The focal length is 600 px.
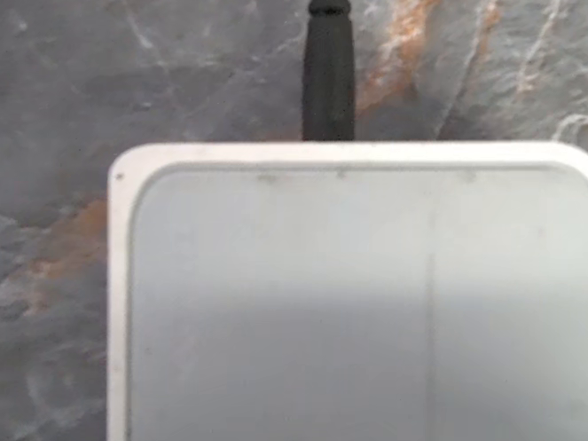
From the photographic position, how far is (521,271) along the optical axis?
0.075 metres

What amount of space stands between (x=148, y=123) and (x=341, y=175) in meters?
0.045

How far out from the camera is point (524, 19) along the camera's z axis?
0.108m

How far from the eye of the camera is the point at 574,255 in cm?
7.5

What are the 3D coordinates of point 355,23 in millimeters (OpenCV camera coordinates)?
(12, -34, 107)

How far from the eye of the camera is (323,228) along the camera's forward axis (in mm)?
76

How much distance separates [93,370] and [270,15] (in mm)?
65

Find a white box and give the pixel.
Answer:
(365,365)

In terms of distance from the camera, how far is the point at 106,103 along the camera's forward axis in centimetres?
10.6

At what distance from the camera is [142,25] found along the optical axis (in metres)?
0.106

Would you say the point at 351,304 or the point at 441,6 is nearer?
the point at 351,304

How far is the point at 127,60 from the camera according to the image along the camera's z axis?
0.106m

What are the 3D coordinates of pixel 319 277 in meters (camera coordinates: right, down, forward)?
(0.004, 0.006, 0.076)

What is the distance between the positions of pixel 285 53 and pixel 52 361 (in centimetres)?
6.4

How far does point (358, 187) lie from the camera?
0.076 meters

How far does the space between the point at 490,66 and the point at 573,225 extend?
44 mm
